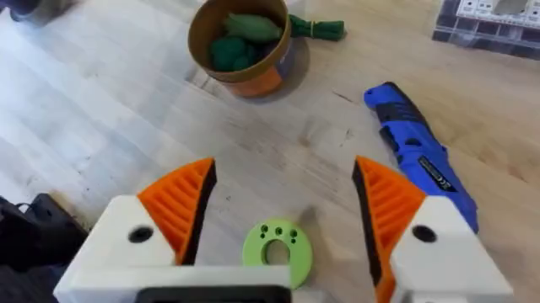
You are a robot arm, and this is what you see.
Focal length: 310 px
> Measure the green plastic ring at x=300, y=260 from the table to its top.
Roughly 0.020 m.
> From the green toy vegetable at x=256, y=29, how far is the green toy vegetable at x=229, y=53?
Roughly 0.049 m.
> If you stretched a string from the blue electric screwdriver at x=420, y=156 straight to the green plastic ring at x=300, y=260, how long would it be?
Roughly 0.185 m.
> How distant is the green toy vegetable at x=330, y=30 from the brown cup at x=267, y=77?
Roughly 0.127 m.
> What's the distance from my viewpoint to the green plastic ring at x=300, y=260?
Roughly 0.372 m.
